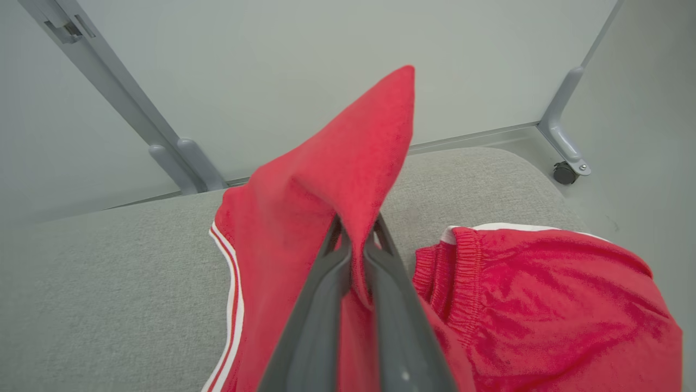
1. how much farther is the caster at <565, 169> compared to point <409, 252>
49 cm.
2. closest to cam between point <120, 200> and point <406, 54>?
Point <406, 54>.
3. Point <491, 270> is how far from the camera?
20 cm.
4. So is point <480, 92> further from the camera than 30 cm, would you say? Write 1 for yes and 0 for no.
1
